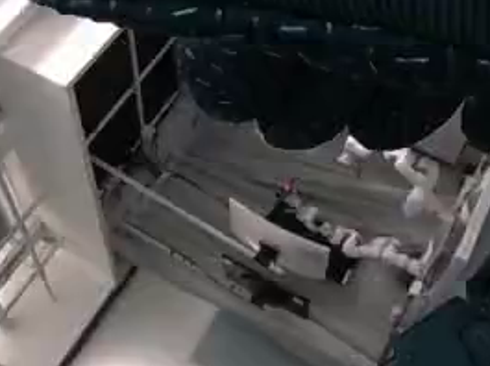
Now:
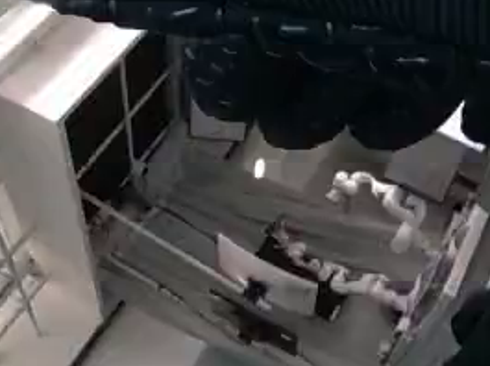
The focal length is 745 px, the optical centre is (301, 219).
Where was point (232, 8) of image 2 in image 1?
on the gripper
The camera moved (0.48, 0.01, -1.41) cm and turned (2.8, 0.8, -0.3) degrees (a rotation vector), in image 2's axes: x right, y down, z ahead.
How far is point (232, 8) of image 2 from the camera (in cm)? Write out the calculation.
Match in image 1: it moves with the camera, so can't triangulate
Depth: about 8.4 cm
